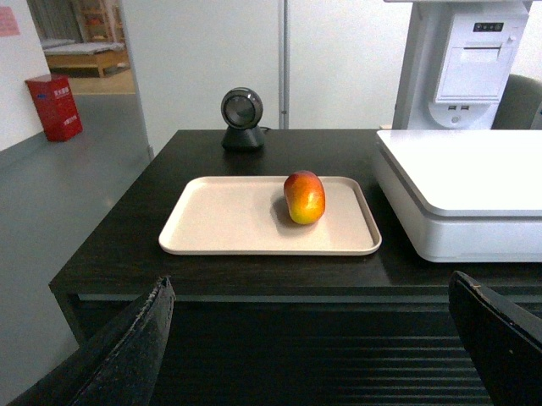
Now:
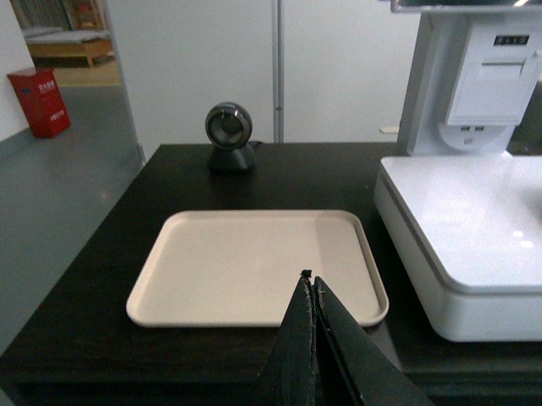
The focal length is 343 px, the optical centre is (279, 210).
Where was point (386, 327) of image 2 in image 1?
[380, 258]
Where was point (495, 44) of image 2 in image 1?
[474, 30]
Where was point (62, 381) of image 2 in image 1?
[108, 292]
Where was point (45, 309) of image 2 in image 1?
[89, 244]
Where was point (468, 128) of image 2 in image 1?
[455, 106]
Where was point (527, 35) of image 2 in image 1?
[501, 22]
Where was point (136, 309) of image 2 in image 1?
[168, 243]
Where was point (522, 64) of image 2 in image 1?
[498, 48]
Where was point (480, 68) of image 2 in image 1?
[462, 51]
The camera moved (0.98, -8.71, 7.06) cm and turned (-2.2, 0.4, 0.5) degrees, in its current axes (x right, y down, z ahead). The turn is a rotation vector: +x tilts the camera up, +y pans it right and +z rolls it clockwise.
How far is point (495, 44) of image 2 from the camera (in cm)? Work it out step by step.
Same point in image 1: (474, 30)
Lens distortion: small
Without the rotation = (474, 30) rotated by (2.2, -0.4, -0.5) degrees = (473, 12)
Shift in y = 12 - 44 = -32 px
Pixels from centre = 12 - 210 = -198 px
Depth = (focal length * move down - pixels from centre * move ahead) / shift = (343 * (-8.71) - (-198) * 7.06) / (-32) = (-2987.53 - (-1397.88)) / (-32) = -1589.65 / (-32) = 49.7 cm
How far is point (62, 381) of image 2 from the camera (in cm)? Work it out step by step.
Same point in image 1: (108, 292)
Lens distortion: small
Without the rotation = (108, 292) rotated by (2.2, -0.4, -0.5) degrees = (107, 280)
Shift in y = 280 - 381 = -101 px
Pixels from centre = 280 - 210 = 70 px
Depth = (focal length * move down - pixels from centre * move ahead) / shift = (343 * (-8.71) - 70 * 7.06) / (-101) = (-2987.53 - 494.2) / (-101) = -3481.73 / (-101) = 34.5 cm
